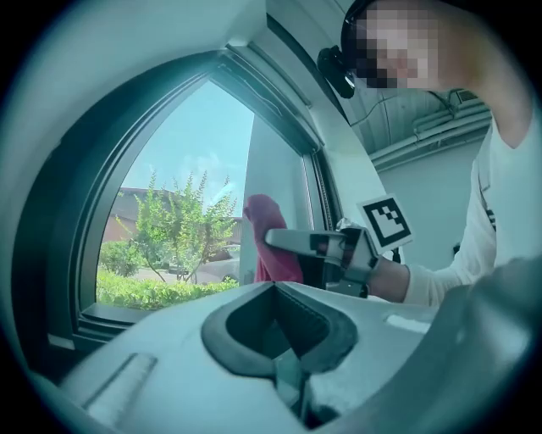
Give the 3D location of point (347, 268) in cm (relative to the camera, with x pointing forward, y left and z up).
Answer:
(12.2, -8.3, -5.6)

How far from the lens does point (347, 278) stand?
4.98 inches

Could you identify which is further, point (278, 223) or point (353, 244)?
point (278, 223)

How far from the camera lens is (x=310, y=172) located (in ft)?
2.27

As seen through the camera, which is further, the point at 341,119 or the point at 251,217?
the point at 341,119

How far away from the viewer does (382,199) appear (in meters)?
0.13

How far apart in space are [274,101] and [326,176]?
1.512 feet

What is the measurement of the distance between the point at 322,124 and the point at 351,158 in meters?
0.44

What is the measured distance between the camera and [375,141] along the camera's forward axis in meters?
1.53

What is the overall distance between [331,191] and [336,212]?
116 millimetres

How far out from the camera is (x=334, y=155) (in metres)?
0.69

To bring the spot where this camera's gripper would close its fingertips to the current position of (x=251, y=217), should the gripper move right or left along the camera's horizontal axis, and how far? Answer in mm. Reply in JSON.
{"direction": "left", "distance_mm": 37}

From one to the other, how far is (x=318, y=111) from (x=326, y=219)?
97.6cm

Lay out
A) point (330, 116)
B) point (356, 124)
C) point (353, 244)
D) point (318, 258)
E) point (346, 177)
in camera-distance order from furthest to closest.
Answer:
point (356, 124), point (330, 116), point (346, 177), point (318, 258), point (353, 244)

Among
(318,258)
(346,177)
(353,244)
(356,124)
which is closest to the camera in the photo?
(353,244)

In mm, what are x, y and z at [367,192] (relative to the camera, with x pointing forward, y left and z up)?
(520, -453, 116)

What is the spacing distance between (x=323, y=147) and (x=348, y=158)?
0.652 feet

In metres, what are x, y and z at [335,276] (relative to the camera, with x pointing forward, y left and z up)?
(0.148, -0.084, -0.078)

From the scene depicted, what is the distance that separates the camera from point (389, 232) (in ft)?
0.38

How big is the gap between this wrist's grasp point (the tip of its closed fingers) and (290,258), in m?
0.06

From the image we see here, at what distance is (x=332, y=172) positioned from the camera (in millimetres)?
678

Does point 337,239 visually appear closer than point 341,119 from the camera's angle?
Yes

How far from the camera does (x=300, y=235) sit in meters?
0.16

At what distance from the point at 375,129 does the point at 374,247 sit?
2.31 m

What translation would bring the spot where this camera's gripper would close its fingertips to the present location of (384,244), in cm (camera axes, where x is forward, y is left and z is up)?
(0.2, -11.7, 2.3)

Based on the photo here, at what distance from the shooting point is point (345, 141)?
649 millimetres
